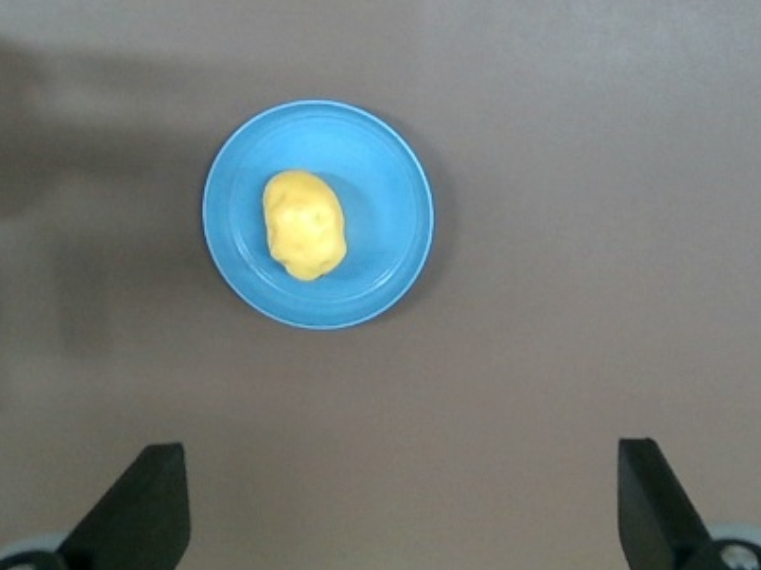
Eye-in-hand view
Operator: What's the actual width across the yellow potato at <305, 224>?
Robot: 2.6 in
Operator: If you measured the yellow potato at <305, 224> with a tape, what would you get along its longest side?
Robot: 3.7 in
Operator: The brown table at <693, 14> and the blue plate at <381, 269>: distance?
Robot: 13.4 in
